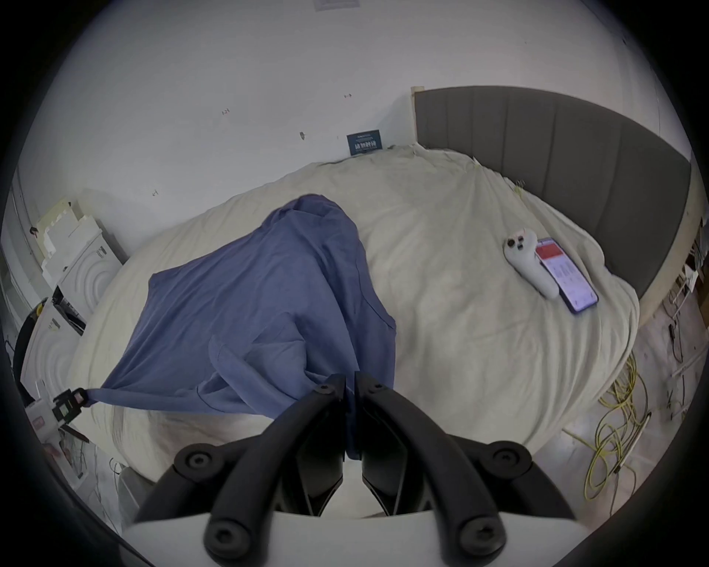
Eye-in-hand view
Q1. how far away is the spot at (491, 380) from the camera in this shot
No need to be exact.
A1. Estimated at 7 in.

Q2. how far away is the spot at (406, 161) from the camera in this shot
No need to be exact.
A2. Estimated at 26 in.

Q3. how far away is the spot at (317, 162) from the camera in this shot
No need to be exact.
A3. Estimated at 38 in.

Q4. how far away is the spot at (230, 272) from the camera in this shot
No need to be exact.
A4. Estimated at 15 in.

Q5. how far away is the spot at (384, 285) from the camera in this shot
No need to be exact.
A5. Estimated at 12 in.

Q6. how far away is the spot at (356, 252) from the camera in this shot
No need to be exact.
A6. Estimated at 12 in.

